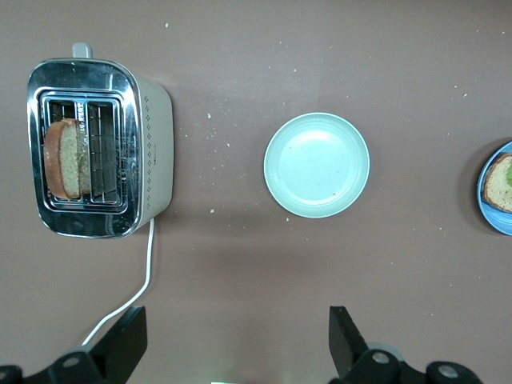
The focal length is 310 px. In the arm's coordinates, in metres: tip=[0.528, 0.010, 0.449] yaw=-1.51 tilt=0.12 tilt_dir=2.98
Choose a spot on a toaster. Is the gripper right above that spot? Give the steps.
Toaster: at (122, 111)
Spot straight below the gripper: (259, 180)
Offset right in the image: about -0.178 m
Offset up in the image: about 0.123 m
Image right, in the arm's axes = (cos(yaw), sin(yaw)) = (cos(-1.51), sin(-1.51)) = (0.061, -0.998)
Image up, in the arm's axes = (-sin(yaw), cos(yaw)) = (0.998, 0.061)
Move = offset right * image right + offset up * image up = -0.178 * (0.061, -0.998) + 0.123 * (0.998, 0.061) = (0.112, 0.185) m
New position = tip + move = (0.528, 0.010) + (0.112, 0.185) = (0.640, 0.195) m
Distance to move = sqrt(0.112^2 + 0.185^2) = 0.216 m
Lined up (within 0.02 m)? 0.216 >= 0.02, so no
